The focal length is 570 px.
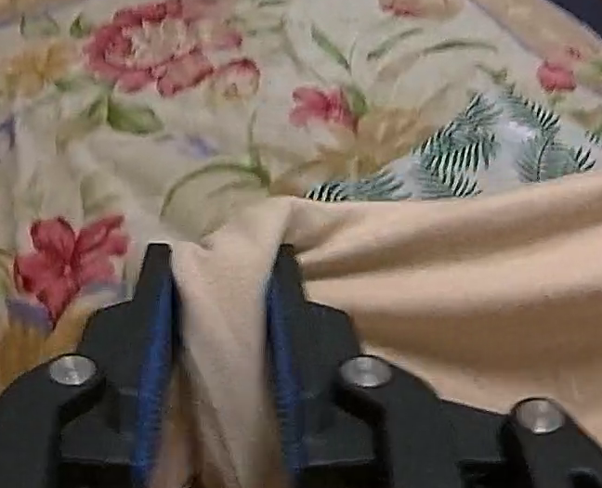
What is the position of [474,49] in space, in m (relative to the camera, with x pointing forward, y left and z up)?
(0.812, -0.270, 0.282)

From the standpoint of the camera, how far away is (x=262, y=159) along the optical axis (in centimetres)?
65.7

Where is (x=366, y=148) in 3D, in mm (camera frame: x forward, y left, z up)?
(665, -77, 109)

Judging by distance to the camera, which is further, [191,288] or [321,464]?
[191,288]

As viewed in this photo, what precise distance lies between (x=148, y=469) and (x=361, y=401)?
0.029m

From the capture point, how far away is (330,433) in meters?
0.073

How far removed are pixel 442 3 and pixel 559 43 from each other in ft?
0.707

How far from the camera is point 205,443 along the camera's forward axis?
3.94 inches

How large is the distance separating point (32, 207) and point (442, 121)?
503 millimetres

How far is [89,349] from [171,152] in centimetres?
60.9

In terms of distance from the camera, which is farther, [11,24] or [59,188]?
[11,24]

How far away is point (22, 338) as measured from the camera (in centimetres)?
49.4

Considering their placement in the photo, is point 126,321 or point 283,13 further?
point 283,13

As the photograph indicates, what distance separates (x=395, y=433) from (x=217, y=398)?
0.039 meters

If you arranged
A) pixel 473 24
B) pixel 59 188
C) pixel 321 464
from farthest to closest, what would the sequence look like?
1. pixel 473 24
2. pixel 59 188
3. pixel 321 464

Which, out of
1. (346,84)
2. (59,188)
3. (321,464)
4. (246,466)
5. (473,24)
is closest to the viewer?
(321,464)

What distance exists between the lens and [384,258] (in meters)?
0.134

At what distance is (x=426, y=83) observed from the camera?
0.753 meters

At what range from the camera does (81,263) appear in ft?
1.810

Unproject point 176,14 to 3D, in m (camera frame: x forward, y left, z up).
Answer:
(0.876, 0.203, 0.375)

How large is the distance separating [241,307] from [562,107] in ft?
2.450

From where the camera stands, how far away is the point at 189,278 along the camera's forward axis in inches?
4.00

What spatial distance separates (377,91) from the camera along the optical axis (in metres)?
0.740
